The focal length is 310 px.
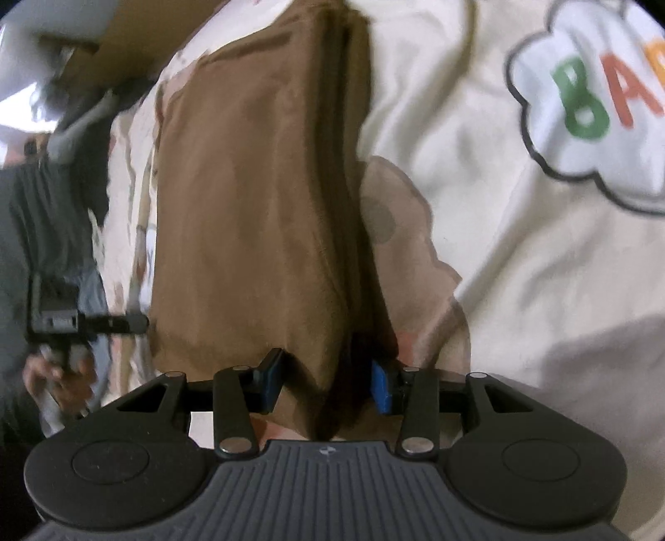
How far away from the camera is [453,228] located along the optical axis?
12.7 cm

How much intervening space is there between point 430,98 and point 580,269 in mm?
106

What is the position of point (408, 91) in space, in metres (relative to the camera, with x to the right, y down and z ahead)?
(0.040, -0.099, 0.136)

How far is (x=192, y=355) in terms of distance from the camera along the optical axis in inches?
8.29

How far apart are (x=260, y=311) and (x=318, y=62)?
14.9cm

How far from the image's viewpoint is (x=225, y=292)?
192 mm

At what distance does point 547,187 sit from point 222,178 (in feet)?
0.680

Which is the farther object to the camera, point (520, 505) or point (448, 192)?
point (448, 192)

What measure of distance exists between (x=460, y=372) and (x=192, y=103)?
1.094ft

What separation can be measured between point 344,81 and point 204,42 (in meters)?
0.398

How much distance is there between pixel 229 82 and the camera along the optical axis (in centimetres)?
22.2

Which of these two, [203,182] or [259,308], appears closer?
[259,308]

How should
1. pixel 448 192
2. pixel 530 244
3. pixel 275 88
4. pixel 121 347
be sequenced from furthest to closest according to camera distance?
pixel 121 347 > pixel 275 88 > pixel 448 192 > pixel 530 244

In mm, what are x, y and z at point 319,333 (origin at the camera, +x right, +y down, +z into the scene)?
(-4, 20, 118)

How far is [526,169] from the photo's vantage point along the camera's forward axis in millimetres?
103

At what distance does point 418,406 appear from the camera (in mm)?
74

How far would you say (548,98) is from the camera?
0.095 metres

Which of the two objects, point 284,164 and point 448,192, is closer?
point 448,192

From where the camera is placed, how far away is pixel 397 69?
5.59 inches

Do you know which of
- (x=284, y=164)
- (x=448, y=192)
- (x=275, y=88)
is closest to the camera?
(x=448, y=192)

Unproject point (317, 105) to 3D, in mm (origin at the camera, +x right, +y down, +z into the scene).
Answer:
(-8, -93, 146)

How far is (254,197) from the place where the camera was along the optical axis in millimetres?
188

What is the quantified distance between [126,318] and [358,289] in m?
0.233
